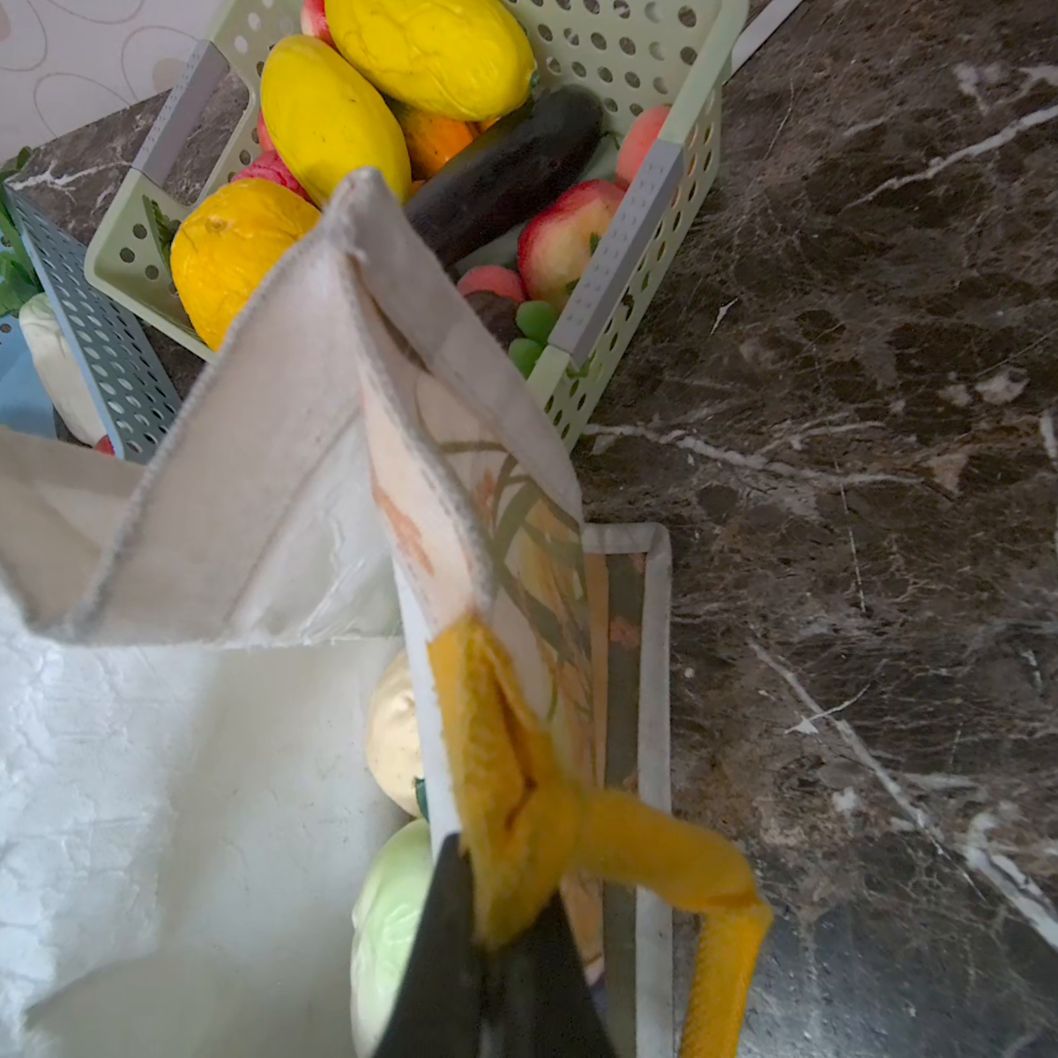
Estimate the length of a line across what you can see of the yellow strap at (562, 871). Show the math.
True size ≈ 2.8 cm
Edge pixels: (493, 949), (630, 795)
Apparent size = √((630 − 493)² + (949 − 795)²) = 206 px
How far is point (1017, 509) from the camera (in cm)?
22.0
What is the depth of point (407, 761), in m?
0.218
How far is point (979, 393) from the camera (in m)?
0.232
